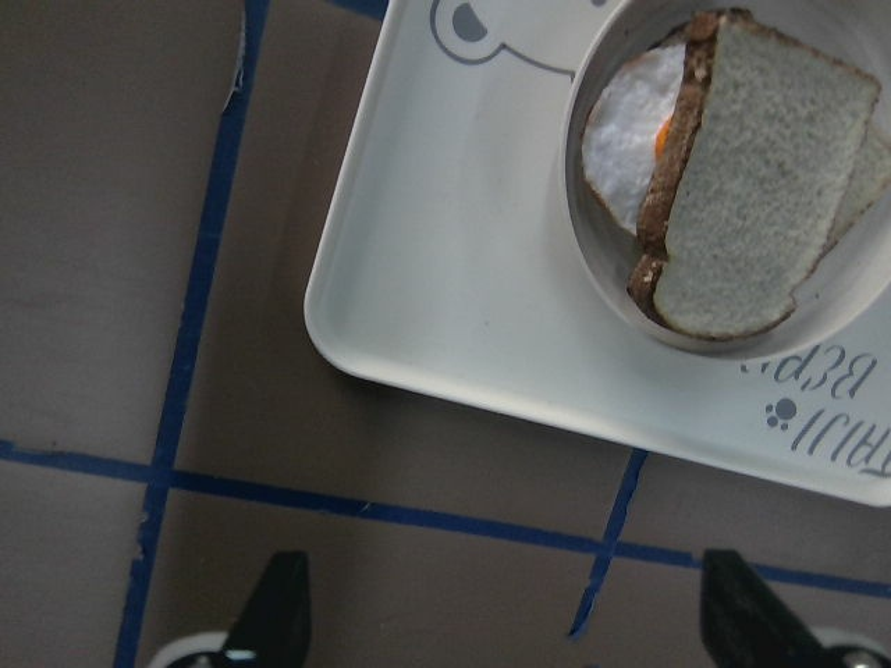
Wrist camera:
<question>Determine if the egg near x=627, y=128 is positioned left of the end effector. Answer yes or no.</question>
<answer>no</answer>
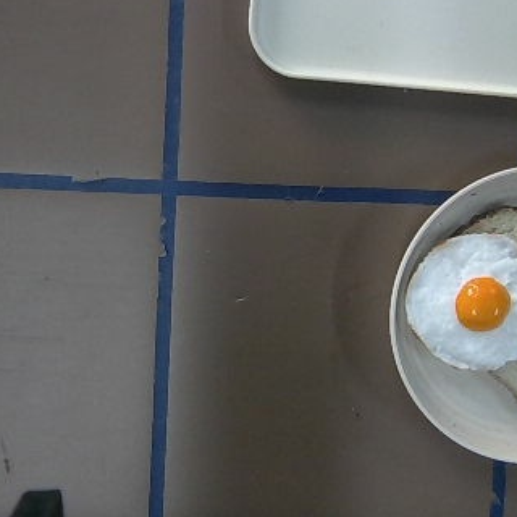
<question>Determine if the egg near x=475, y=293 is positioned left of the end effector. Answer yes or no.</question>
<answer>no</answer>
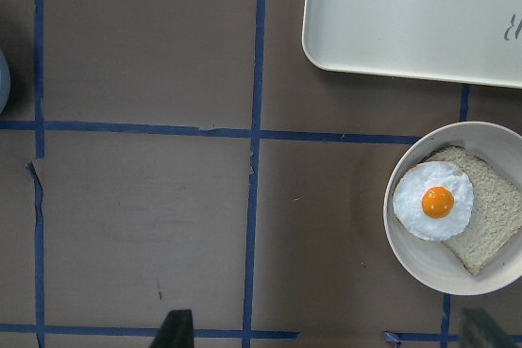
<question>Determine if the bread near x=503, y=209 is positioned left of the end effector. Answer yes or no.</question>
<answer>no</answer>
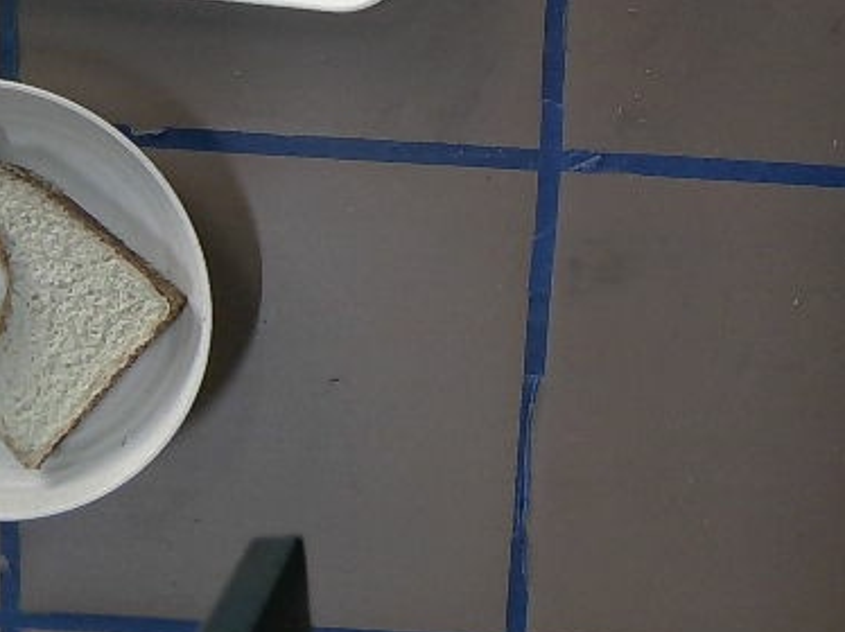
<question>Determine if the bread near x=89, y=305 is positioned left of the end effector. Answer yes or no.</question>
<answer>yes</answer>
